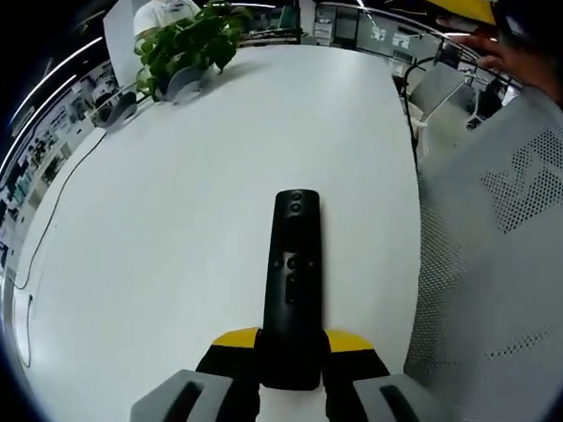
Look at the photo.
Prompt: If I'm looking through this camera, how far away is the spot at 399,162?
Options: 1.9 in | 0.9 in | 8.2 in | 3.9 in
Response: 8.2 in

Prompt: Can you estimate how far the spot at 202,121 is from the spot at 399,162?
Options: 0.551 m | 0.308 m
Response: 0.308 m

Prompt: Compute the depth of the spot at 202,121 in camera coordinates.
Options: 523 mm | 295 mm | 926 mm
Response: 295 mm

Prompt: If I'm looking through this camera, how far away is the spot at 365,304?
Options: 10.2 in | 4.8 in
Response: 4.8 in

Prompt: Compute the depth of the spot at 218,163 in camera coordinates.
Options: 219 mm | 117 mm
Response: 219 mm

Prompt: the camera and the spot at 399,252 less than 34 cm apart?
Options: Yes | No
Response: Yes

